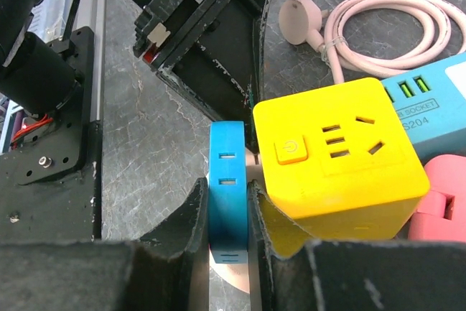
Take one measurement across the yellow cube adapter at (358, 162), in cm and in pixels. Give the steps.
Real span ≈ 6.2 cm
Endpoints: (265, 183), (414, 150)
Span in the image = sqrt((414 - 265)^2 + (183 - 150)^2) = 153 px
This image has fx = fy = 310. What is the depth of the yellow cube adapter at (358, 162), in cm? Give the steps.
Distance from the camera = focal length * real span / span in the image = 310 * 6.2 / 153 = 12.6 cm
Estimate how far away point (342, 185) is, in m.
0.123
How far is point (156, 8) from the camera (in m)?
0.141
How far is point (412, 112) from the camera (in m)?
0.183
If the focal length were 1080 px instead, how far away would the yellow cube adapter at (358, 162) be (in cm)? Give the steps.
Distance from the camera = focal length * real span / span in the image = 1080 * 6.2 / 153 = 43.8 cm
